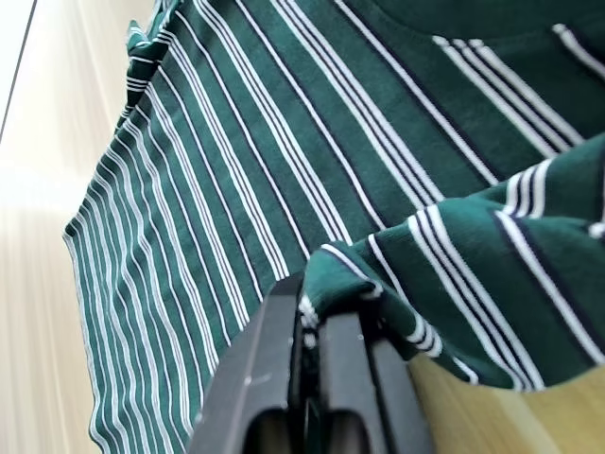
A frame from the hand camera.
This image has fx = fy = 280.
[request] ok so the point at 126,167 and the point at 464,91, which one is further away from the camera in this shot
Options: the point at 464,91 | the point at 126,167
[reply] the point at 126,167
[request] what depth is the point at 559,305 at
Options: 241 mm | 70 mm | 130 mm | 38 mm
[reply] 70 mm
[request] Which is closer to the camera if you compare the point at 219,207 and the point at 430,333?
Options: the point at 219,207 | the point at 430,333
[reply] the point at 430,333
[request] Find the distance between the point at 435,336 and the camera.
Options: 345 mm | 38 mm | 165 mm | 79 mm
[reply] 79 mm
[request] From the camera, how far is the point at 559,430?
Options: 84 mm | 42 mm | 10 mm | 21 mm
[reply] 84 mm
[request] Measure the straight-line distance from the point at 559,430 to the point at 559,305.
Options: 45 mm | 94 mm | 196 mm | 407 mm
[reply] 45 mm
